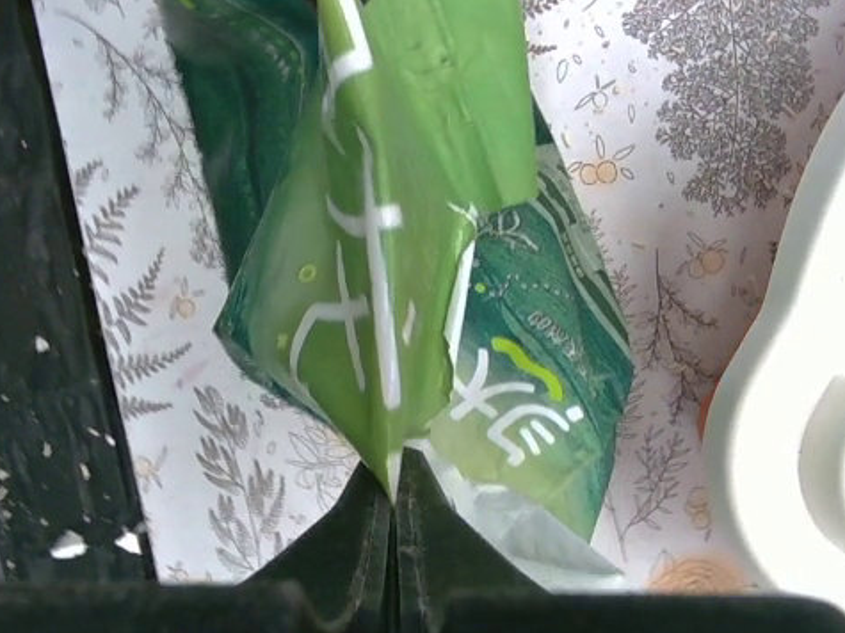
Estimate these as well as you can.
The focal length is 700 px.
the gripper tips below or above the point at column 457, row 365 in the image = below
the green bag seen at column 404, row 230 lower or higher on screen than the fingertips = higher
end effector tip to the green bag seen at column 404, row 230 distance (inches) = 2.2
